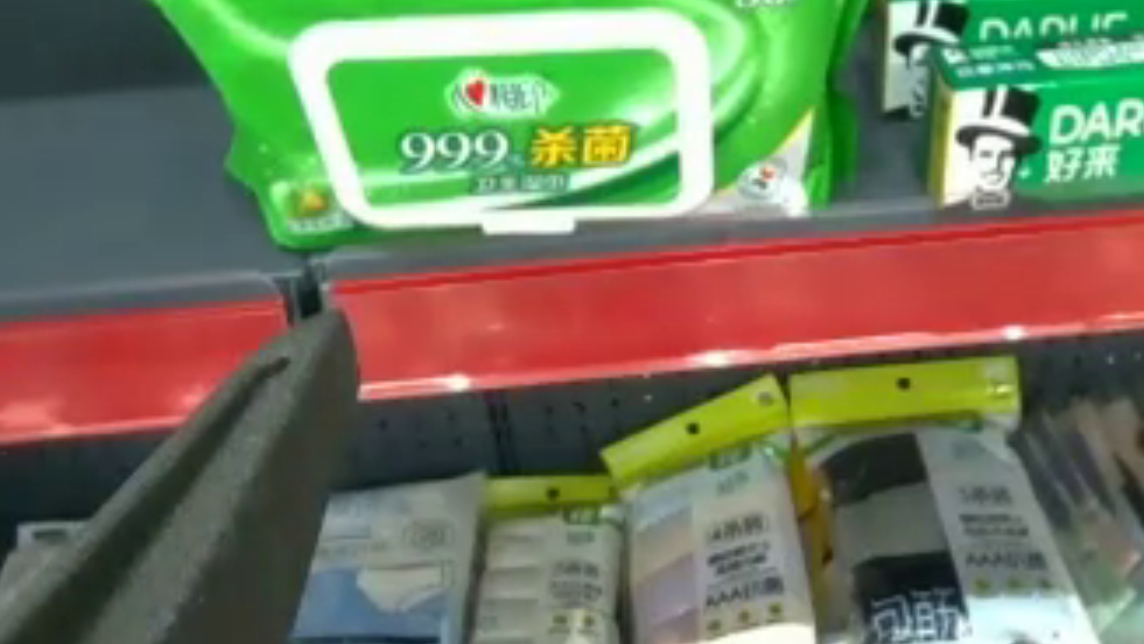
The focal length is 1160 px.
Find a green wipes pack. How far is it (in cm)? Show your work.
Position in the image: (523, 43)
Edge pixels: (203, 63), (860, 23)
Apparent size = sqrt((860 - 203)^2 + (63 - 23)^2) = 658 px
Real size ≈ 18.8 cm
Distance from the camera = focal length * real size / apparent size = 1160 * 18.8 / 658 = 33.1 cm
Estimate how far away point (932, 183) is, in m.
0.392
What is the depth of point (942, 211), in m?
0.390
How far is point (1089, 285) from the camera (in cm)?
40.2
